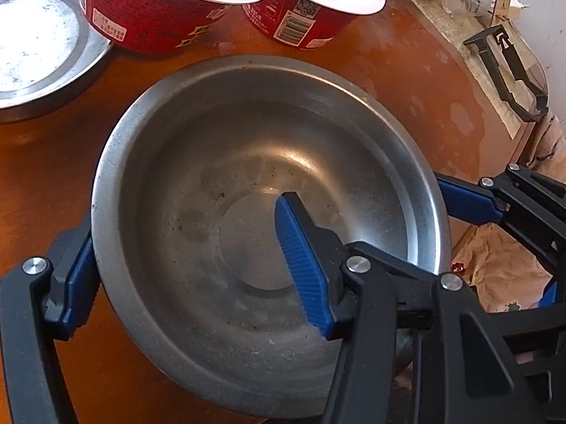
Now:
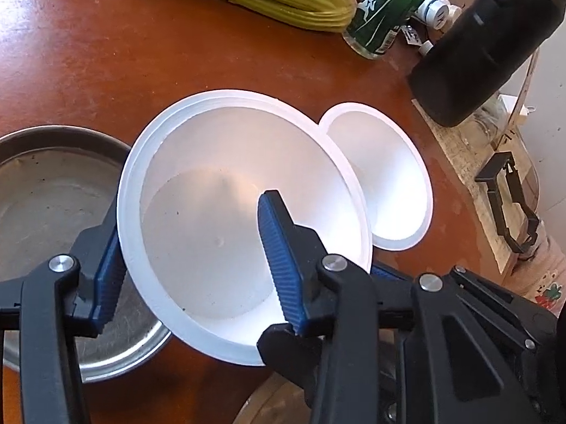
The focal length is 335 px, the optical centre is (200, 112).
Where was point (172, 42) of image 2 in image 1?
out of view
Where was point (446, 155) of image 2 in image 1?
[426, 15]
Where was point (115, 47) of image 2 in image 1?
out of view
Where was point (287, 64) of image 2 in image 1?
out of view
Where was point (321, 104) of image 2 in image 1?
out of view
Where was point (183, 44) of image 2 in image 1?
out of view
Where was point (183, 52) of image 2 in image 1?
out of view
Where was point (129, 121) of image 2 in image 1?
out of view
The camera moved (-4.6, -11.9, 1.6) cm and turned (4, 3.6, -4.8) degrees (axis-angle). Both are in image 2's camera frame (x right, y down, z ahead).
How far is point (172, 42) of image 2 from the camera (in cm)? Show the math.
Same point in image 1: out of view, so can't triangulate
Estimated depth ~ 28.1 cm
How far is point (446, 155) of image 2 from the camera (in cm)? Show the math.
Same point in image 1: (426, 15)
Lens distortion: too large to triangulate
Estimated depth ~ 31.6 cm
